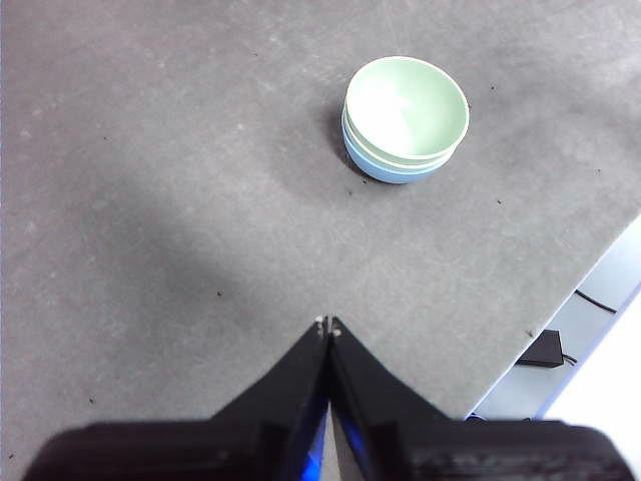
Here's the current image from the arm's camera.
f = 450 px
Input: Estimate the true distance between point (345, 333) and point (245, 259).
Output: I'd say 386 mm.
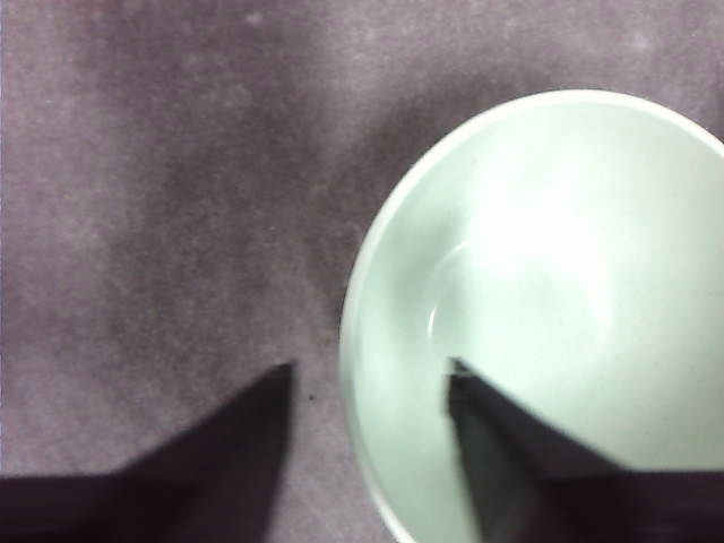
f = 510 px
Input: Estimate the true distance between point (481, 178) and point (223, 301).
Output: I'd say 96 mm.
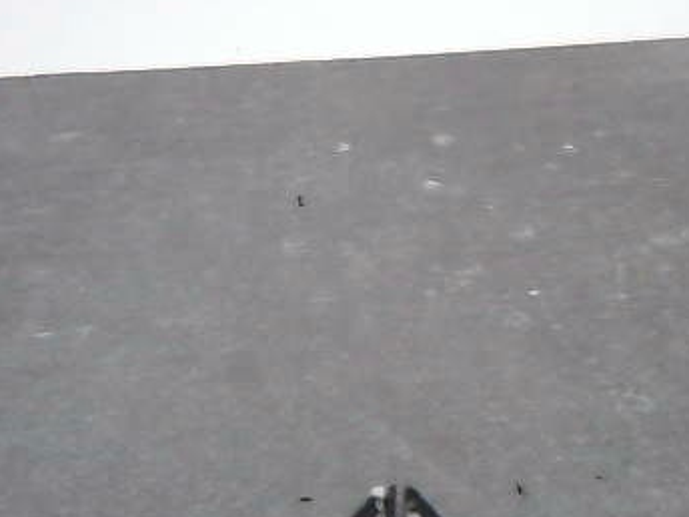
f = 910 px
Input: Estimate the true distance between point (671, 507) and point (363, 207).
Output: I'd say 269 mm.
